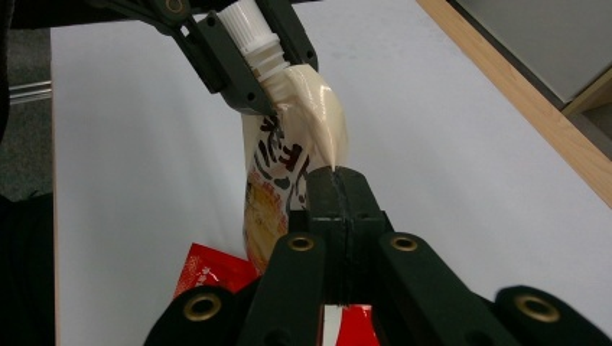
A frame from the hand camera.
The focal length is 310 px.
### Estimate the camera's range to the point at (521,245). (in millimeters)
287

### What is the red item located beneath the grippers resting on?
The white tabletop

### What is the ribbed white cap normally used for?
Closing the pouch's spout

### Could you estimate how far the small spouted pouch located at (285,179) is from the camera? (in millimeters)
123

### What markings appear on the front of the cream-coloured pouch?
The pouch bears large, dark, brush-style characters.

